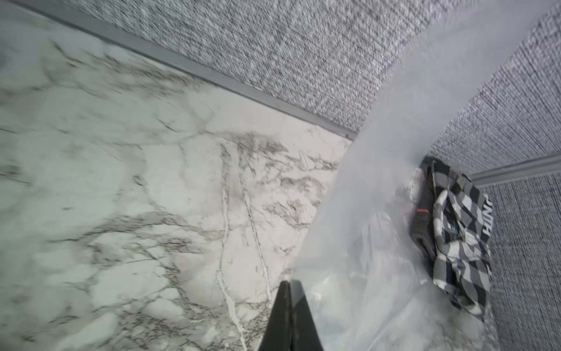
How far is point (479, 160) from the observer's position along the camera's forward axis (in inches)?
21.86

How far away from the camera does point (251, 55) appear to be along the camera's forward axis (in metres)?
0.294

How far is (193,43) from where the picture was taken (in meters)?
0.273

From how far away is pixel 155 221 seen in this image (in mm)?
205

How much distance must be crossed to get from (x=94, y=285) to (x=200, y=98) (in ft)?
0.701

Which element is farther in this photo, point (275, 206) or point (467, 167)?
point (467, 167)

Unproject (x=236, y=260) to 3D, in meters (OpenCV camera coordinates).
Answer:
(-0.060, 0.092, 0.236)

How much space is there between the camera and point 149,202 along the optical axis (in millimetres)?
207

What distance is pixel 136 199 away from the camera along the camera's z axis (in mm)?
202

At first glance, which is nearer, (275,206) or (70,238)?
(70,238)

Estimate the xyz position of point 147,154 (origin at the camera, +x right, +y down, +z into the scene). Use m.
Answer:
(-0.154, -0.026, 0.216)

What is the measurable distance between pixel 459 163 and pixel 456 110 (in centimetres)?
28.4

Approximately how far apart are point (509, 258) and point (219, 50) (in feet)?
2.920

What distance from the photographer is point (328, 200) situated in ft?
1.091

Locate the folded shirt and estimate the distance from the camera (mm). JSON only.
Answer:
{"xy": [455, 231], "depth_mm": 439}

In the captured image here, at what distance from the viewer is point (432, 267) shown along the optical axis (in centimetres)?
43.6

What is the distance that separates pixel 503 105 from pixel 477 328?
0.502 metres

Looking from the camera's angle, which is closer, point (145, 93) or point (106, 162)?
point (106, 162)
